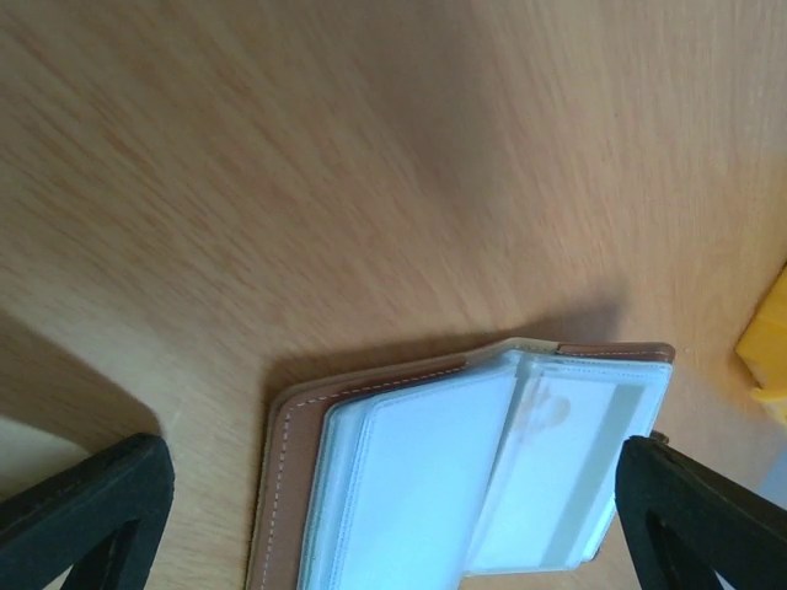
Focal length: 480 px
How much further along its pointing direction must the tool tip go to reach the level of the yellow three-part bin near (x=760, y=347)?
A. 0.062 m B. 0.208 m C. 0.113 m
B
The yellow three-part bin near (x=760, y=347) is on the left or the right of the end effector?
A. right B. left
A
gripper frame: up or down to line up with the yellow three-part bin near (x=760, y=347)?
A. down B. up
A
